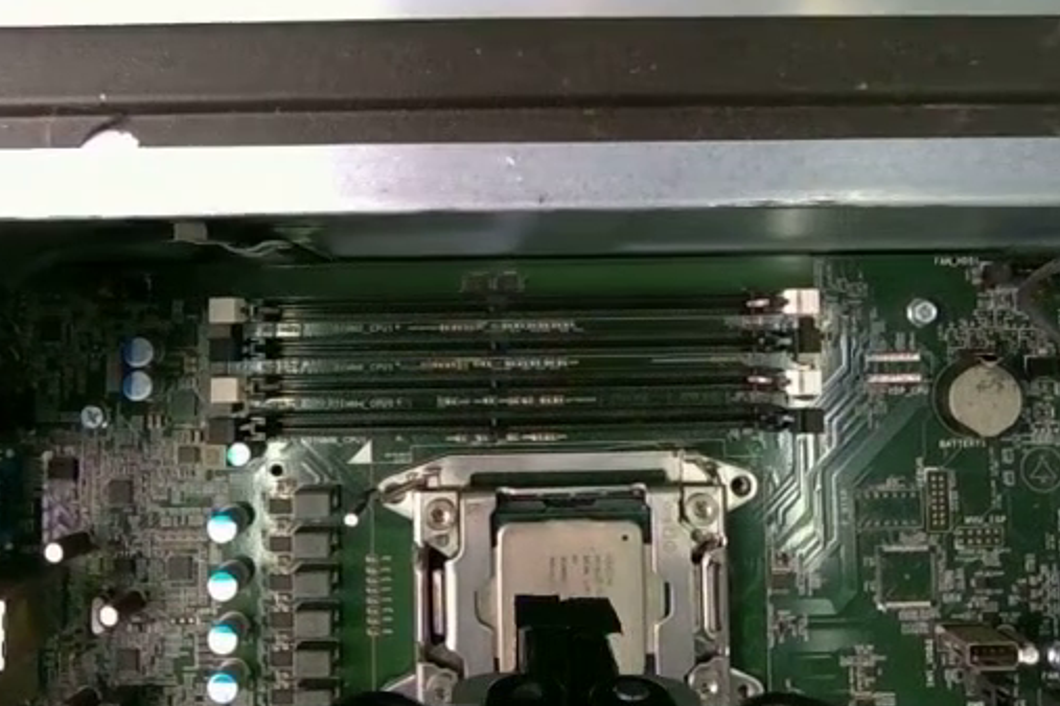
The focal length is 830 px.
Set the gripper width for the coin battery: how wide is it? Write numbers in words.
twenty-three millimetres
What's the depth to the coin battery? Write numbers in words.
two hundred twenty-two millimetres
